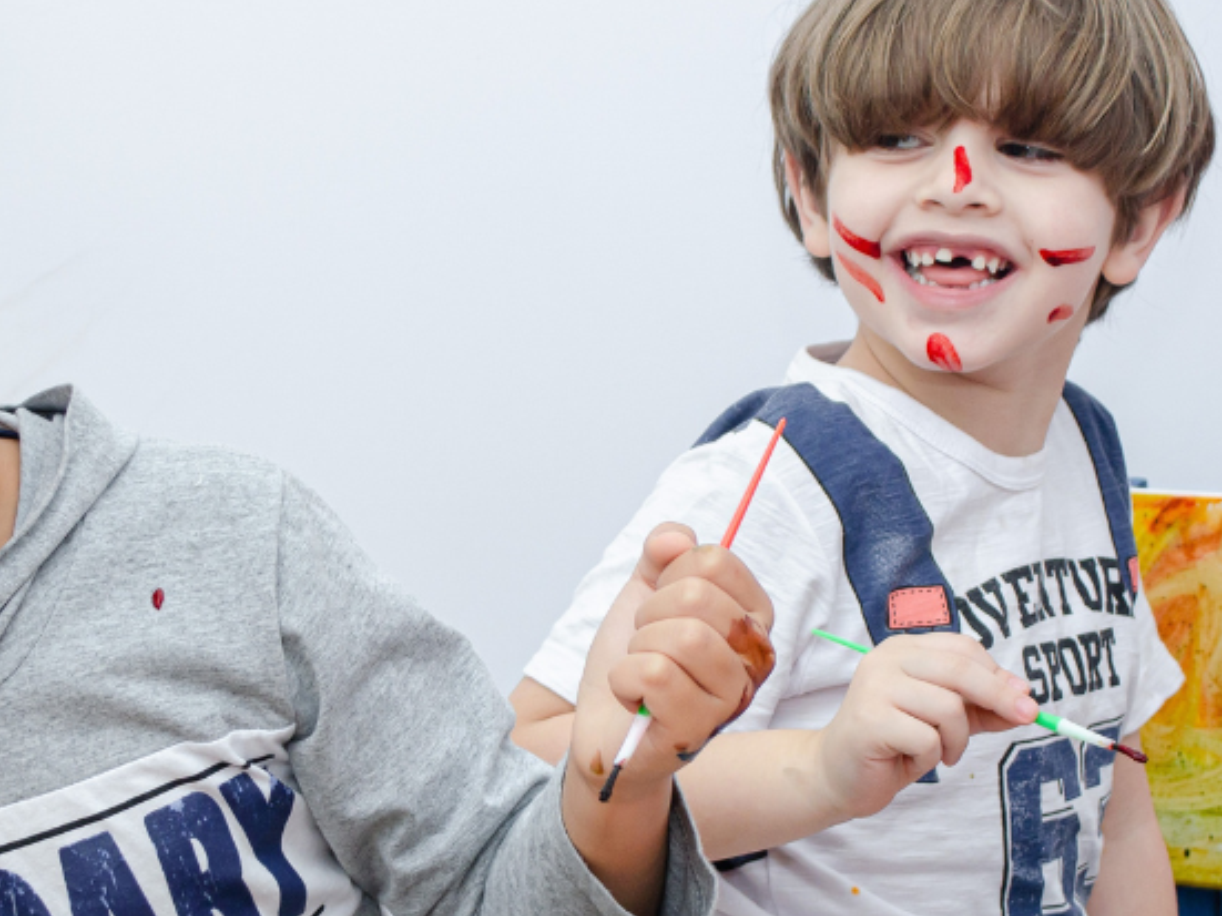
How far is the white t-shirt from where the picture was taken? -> ~1.299 metres.
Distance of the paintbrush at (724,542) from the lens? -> ~1.112 metres.
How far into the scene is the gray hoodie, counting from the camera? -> ~1.151 metres.
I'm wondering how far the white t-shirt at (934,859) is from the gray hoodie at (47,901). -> ~0.414 metres.
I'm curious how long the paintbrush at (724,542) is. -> ~0.160 metres.
